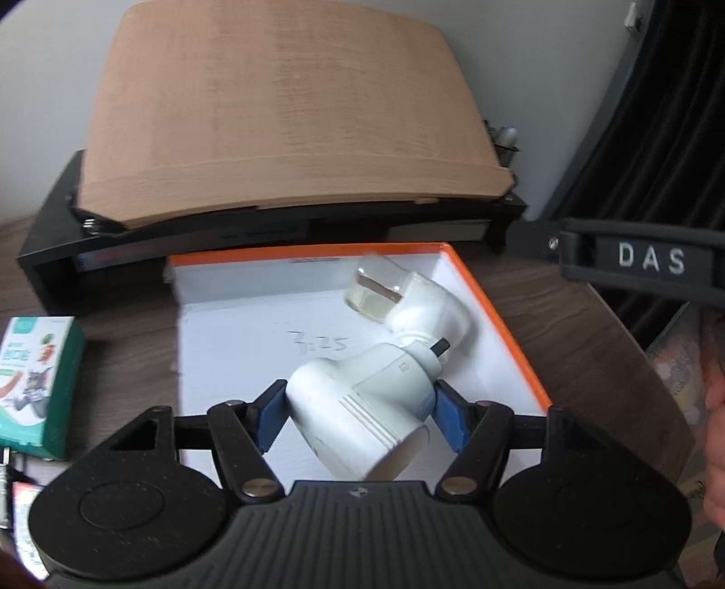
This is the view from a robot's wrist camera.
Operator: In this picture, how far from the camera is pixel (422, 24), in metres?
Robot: 0.319 metres
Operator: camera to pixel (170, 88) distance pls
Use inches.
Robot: 7.7 inches
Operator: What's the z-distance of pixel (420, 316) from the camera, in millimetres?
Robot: 227 millimetres
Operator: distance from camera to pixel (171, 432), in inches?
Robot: 3.0 inches
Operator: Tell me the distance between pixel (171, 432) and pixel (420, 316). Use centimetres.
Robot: 17.8 centimetres
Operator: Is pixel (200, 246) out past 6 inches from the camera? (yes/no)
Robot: yes
